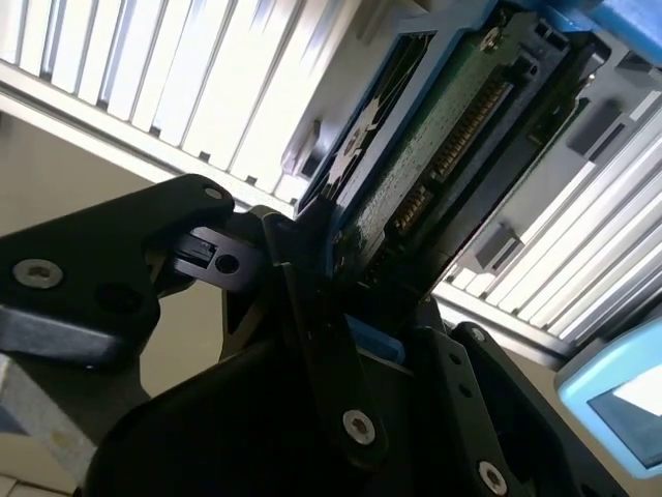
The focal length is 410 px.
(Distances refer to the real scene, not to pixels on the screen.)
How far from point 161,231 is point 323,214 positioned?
0.213 ft

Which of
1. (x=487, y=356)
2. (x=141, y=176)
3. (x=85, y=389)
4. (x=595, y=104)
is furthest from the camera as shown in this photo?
(x=141, y=176)

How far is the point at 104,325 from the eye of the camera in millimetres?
65

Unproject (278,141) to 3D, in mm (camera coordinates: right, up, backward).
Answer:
(-39, 81, -316)

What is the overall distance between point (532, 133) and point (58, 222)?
0.103m

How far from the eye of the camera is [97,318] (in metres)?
0.065

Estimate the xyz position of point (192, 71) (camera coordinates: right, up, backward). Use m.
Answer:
(-0.098, 0.125, -0.292)

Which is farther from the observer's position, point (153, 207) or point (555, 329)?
point (555, 329)

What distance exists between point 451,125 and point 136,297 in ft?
0.264

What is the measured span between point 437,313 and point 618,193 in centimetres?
29.2

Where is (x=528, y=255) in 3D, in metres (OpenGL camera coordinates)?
(0.176, -0.008, -0.361)

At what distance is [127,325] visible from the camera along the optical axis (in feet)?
0.219

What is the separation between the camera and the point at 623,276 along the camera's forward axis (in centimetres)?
36.9

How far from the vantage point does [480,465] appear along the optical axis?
71 mm

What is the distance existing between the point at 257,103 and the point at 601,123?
0.245 meters

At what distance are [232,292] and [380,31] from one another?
23.0 cm

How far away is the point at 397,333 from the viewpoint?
0.381 feet

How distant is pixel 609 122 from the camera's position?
0.919 ft

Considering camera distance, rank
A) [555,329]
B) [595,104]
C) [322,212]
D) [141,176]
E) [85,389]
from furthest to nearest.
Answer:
[555,329], [141,176], [595,104], [322,212], [85,389]

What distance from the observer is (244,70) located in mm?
290

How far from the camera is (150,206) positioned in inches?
3.73

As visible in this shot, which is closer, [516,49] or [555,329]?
[516,49]

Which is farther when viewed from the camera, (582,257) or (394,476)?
(582,257)
